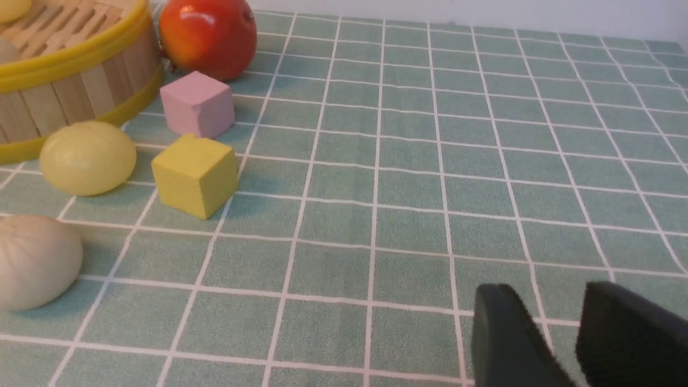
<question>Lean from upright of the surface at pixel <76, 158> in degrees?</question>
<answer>approx. 40 degrees</answer>
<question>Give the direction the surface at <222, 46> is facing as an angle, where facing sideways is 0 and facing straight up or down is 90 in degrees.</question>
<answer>approx. 0 degrees</answer>
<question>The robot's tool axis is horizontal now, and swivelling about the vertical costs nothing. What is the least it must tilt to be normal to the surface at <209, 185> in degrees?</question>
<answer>approx. 0 degrees</answer>
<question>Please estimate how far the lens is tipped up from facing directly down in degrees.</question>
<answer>approx. 47 degrees</answer>
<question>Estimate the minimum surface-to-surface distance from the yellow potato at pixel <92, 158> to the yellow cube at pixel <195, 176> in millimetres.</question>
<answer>approx. 28mm</answer>
